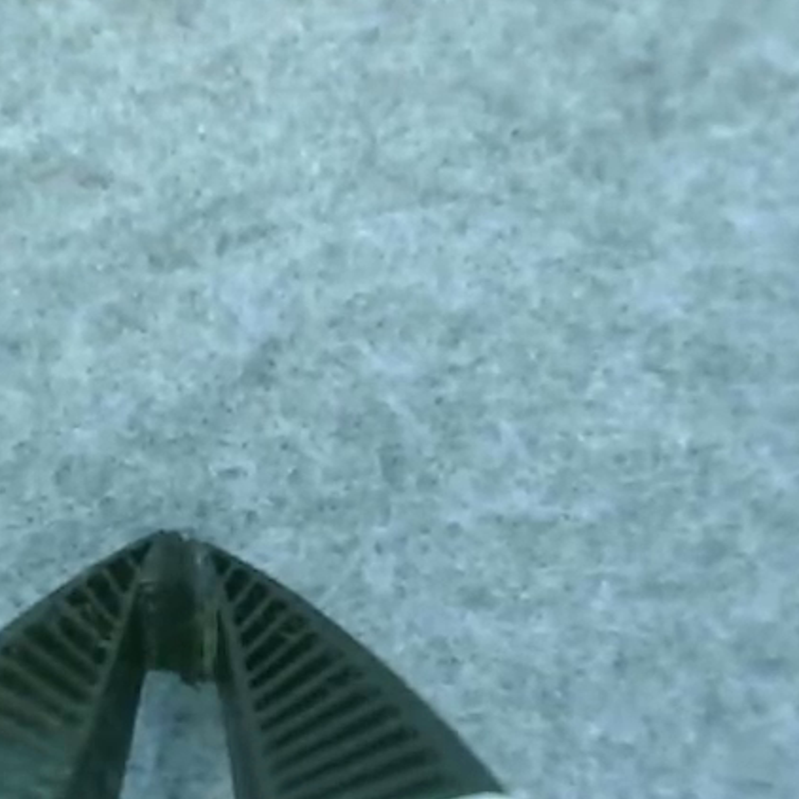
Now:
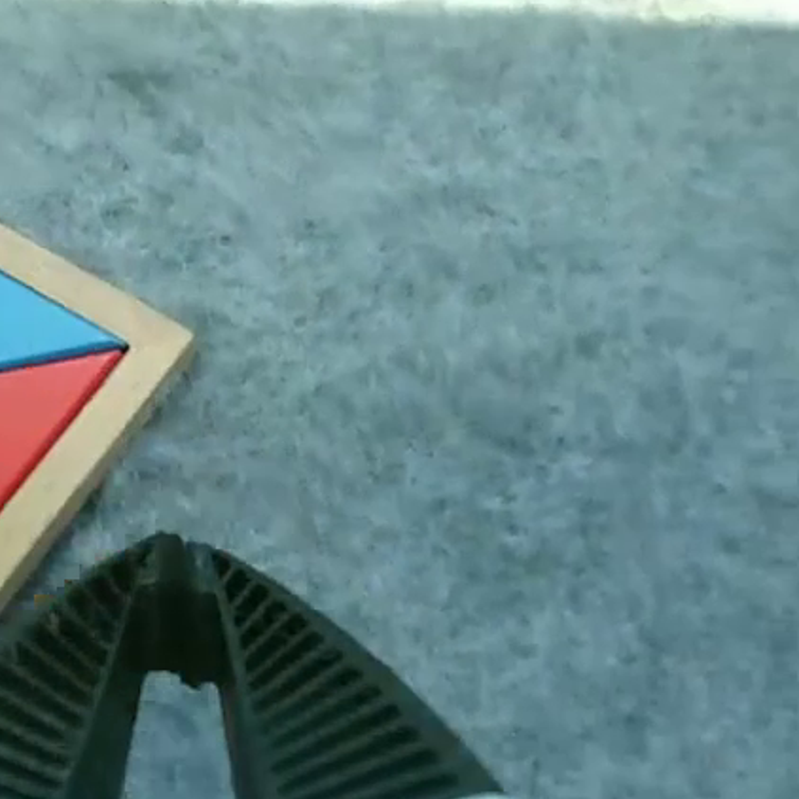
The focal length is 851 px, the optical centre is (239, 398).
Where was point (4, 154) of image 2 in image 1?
out of view
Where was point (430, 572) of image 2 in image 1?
hidden
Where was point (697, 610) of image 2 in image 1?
[437, 647]
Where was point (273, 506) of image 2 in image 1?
out of view
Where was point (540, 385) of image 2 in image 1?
[209, 401]
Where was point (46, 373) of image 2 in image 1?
out of view
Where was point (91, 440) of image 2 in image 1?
out of view
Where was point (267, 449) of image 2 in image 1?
out of view
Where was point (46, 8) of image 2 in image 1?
out of view
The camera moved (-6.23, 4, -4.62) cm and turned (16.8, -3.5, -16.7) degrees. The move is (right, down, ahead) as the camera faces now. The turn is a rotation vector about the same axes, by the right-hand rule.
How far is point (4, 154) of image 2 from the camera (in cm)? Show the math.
In image 1: out of view, so can't triangulate
Depth ≈ 20.1 cm
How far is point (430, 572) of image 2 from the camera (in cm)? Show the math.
In image 1: hidden, so can't triangulate
Depth ≈ 15.6 cm
